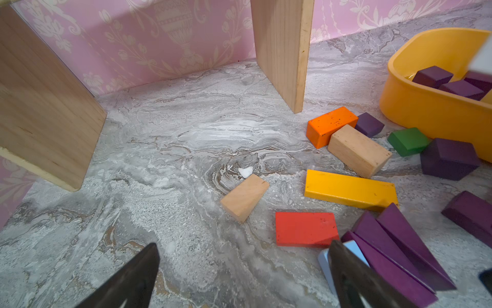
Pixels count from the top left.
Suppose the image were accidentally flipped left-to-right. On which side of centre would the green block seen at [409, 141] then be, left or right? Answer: Left
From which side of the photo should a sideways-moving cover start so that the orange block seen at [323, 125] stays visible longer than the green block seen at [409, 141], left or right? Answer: Right
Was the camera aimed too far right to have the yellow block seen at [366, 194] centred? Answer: No
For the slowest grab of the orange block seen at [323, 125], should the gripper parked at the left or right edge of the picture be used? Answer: Left
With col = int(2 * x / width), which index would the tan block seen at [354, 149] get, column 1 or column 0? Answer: Column 1
